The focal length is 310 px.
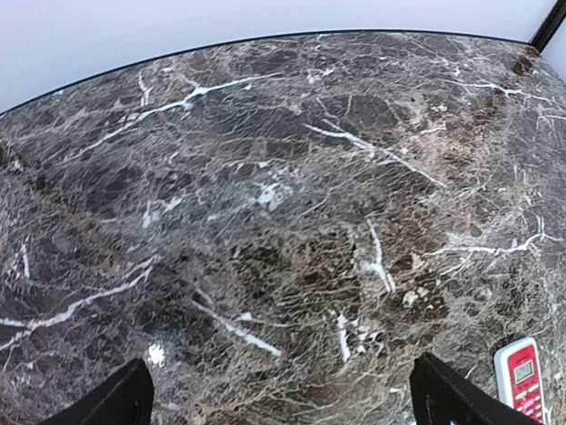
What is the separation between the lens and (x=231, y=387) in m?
0.220

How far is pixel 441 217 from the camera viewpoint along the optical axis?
0.295m

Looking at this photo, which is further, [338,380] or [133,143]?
[133,143]

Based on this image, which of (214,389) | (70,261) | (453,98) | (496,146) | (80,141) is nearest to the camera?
(214,389)

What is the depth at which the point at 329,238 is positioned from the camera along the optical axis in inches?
10.95

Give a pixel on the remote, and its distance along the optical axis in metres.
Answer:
(521, 377), 0.211 metres

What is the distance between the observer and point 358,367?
0.761 ft

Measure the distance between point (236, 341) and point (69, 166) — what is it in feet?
0.861

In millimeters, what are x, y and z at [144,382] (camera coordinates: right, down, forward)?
(-46, 57, 87)

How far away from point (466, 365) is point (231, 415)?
0.213m

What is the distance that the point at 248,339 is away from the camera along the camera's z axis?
0.781 ft

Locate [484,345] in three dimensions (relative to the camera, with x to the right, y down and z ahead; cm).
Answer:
(19.4, 12.8, 24.1)

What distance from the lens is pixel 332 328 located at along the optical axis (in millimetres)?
246

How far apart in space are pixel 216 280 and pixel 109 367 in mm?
125

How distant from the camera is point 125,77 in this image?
0.354 meters

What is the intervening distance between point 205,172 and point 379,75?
26.1 centimetres

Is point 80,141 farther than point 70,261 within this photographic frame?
Yes

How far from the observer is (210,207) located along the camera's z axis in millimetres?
284
